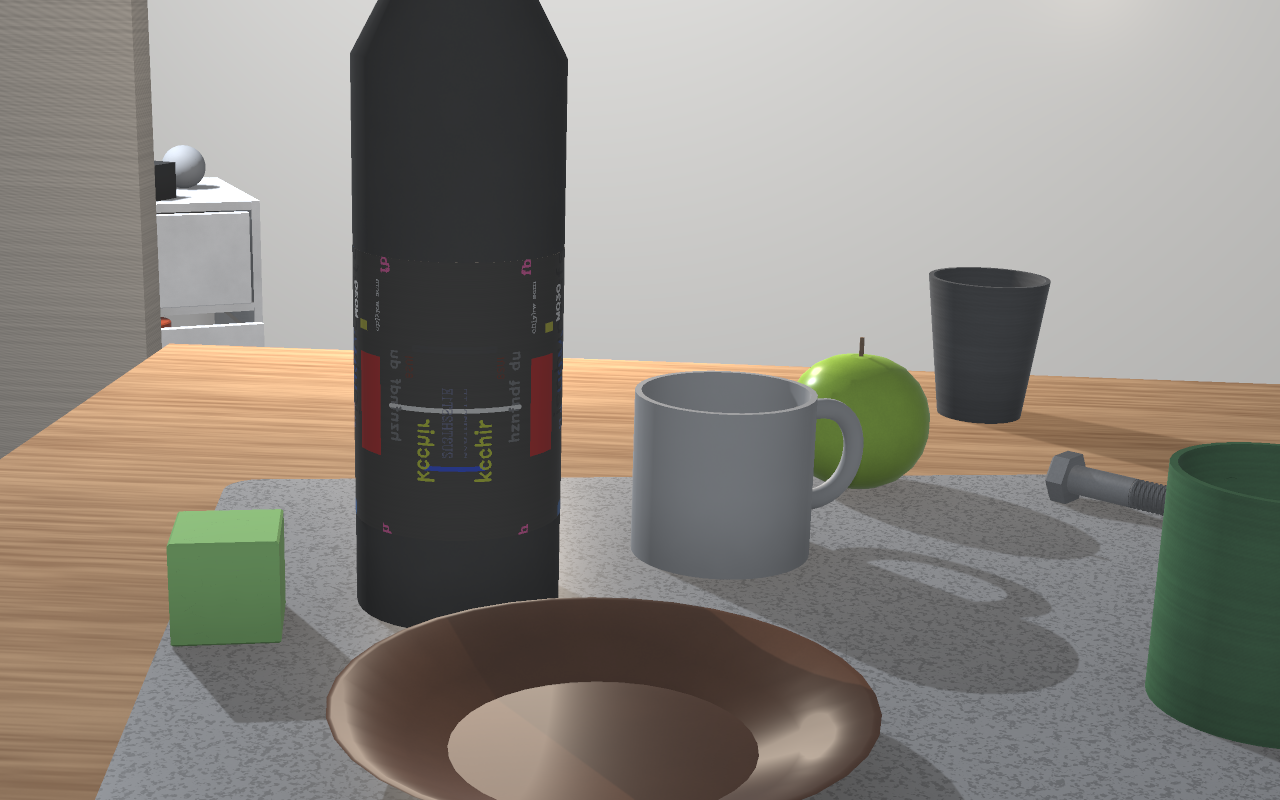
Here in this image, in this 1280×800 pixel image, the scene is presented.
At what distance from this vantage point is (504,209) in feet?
2.172

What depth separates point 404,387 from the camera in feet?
2.223

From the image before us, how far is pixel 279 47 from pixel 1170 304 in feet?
7.942

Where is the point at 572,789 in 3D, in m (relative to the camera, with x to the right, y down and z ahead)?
(-0.022, 0.129, 0.560)

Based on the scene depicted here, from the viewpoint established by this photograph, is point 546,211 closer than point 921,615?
Yes

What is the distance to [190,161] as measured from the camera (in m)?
2.613

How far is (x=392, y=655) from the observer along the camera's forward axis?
624 millimetres

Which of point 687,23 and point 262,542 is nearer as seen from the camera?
point 262,542

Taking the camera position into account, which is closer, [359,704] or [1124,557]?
[359,704]

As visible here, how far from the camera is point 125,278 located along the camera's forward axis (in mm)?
2066

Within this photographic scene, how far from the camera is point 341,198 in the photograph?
15.153ft

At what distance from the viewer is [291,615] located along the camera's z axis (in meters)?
0.713

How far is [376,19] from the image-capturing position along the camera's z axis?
26.08 inches

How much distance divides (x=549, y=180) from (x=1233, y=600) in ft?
1.000

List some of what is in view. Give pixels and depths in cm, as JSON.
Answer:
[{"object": "block", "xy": [226, 577], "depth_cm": 67.2}, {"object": "bolt", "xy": [1100, 485], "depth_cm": 88.1}]

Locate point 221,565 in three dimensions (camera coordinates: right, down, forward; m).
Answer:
(-0.166, 0.066, 0.671)

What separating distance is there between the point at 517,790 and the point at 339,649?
148 mm

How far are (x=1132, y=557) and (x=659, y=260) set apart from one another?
3.567 m
